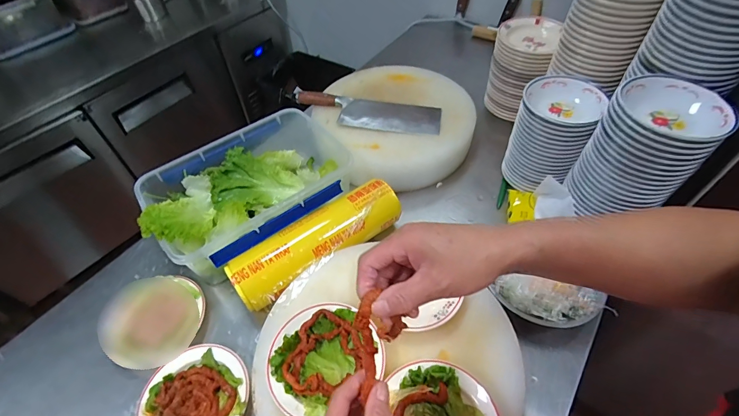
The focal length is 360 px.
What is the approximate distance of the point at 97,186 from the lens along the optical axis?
1.551 m

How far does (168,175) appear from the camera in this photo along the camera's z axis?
699 mm

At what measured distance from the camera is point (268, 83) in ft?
5.354

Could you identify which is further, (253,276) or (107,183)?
(107,183)

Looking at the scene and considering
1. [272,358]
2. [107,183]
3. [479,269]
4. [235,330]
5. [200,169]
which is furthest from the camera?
[107,183]

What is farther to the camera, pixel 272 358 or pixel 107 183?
pixel 107 183

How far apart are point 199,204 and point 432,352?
1.584 feet

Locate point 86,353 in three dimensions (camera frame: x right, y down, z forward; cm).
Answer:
(-45.6, 23.5, 58.6)

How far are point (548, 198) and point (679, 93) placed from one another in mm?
243

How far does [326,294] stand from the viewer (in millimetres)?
576

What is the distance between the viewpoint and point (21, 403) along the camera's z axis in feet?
1.778

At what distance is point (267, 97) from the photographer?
170.7 cm

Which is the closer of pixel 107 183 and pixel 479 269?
pixel 479 269

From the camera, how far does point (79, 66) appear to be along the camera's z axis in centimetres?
129.4

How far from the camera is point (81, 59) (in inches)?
50.61

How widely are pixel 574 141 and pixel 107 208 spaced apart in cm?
179.8

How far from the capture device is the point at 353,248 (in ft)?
2.058

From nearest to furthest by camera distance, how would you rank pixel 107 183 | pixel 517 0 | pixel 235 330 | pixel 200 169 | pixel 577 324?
1. pixel 577 324
2. pixel 235 330
3. pixel 200 169
4. pixel 517 0
5. pixel 107 183

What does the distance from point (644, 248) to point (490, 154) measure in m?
0.662

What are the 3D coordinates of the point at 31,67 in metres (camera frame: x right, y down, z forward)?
(-1.083, -0.450, 1.164)

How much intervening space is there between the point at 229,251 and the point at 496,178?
0.611 metres

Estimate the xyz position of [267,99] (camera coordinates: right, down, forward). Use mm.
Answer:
(-487, -515, 1727)

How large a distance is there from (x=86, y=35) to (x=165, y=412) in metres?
1.341
